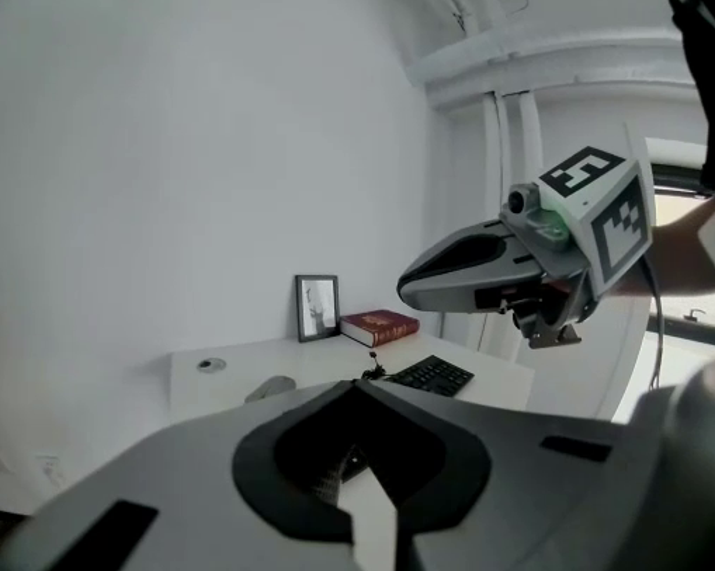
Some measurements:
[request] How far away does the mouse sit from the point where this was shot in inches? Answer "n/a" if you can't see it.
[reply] 14.5 in.
